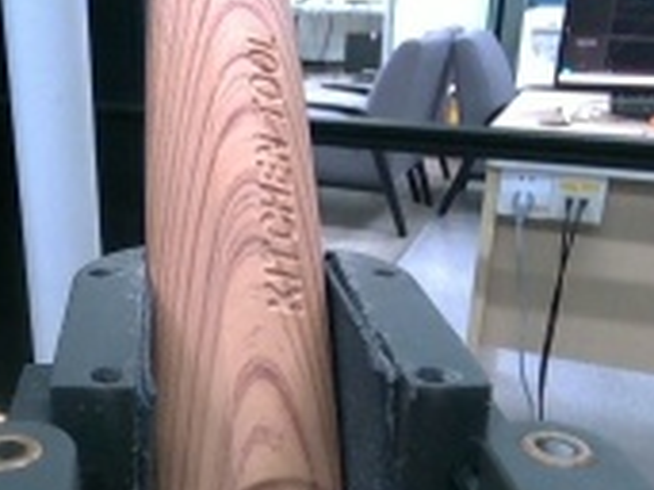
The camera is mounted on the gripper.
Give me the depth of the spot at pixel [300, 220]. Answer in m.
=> 0.099
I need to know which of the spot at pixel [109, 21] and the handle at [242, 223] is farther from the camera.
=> spot at pixel [109, 21]
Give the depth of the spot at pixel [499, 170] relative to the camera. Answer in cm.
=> 152.5
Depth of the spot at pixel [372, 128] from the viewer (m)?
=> 1.164
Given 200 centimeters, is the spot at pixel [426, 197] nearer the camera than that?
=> Nope.
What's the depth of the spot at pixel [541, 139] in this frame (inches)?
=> 44.5
